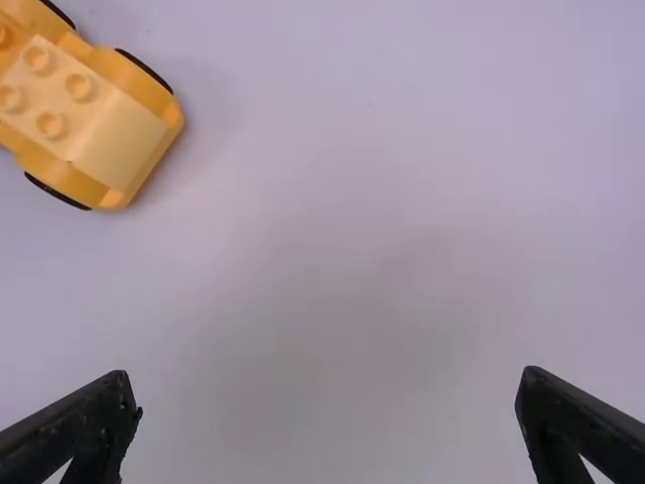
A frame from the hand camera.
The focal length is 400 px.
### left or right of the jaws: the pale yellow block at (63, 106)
Left.

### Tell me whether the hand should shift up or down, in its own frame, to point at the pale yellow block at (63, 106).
Up.

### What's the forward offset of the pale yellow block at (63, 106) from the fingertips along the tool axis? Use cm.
7.1 centimetres.

